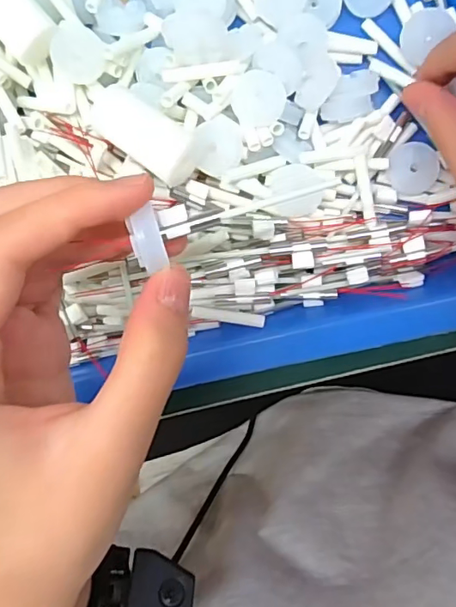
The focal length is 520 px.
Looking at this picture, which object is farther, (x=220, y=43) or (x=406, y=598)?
(x=406, y=598)

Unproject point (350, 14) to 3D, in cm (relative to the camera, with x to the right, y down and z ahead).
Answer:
(5.2, -12.1, 21.2)

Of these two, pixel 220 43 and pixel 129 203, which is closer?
pixel 129 203

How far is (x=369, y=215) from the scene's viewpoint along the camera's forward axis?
8.28 inches

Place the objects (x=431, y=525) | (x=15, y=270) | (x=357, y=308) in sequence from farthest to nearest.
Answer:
(x=431, y=525), (x=357, y=308), (x=15, y=270)

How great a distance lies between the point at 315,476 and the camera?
361mm

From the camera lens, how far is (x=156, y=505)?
437mm

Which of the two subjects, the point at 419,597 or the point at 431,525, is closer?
the point at 419,597

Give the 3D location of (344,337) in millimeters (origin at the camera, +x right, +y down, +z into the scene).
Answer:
(48, 14, 211)

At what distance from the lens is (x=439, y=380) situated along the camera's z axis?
1.526ft

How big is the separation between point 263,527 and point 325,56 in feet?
0.883

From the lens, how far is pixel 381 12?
0.211 meters

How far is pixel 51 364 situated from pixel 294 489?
0.230m

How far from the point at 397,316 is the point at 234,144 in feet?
0.309

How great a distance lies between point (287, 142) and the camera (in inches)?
8.21

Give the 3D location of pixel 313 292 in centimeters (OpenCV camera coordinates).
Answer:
(3.5, -0.5, 21.1)

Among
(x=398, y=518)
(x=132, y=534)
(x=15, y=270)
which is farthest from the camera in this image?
(x=132, y=534)

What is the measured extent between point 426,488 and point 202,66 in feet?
0.870

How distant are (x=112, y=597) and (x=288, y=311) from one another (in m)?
0.152

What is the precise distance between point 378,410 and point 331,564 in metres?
0.164

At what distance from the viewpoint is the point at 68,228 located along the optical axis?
13.0 centimetres

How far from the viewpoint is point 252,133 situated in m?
0.200

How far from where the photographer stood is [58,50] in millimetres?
199
